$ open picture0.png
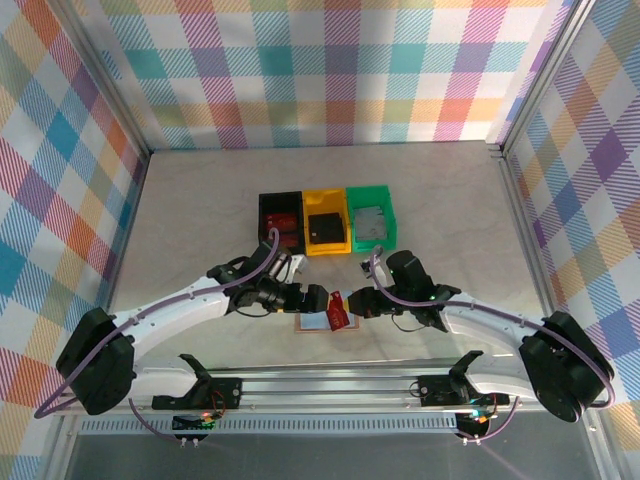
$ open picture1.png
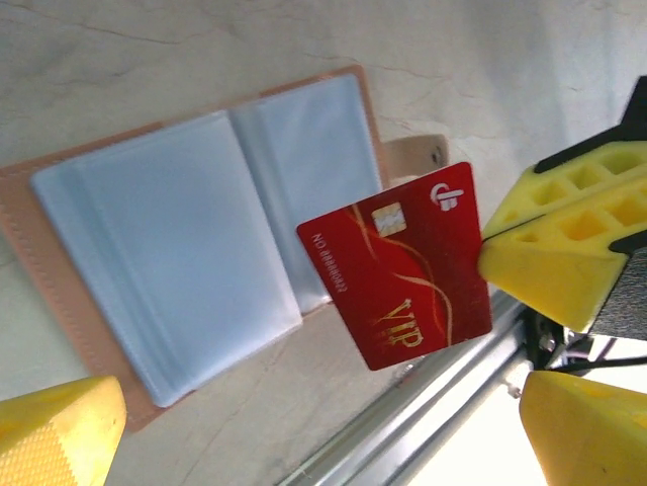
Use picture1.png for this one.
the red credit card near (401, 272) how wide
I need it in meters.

0.053 metres.

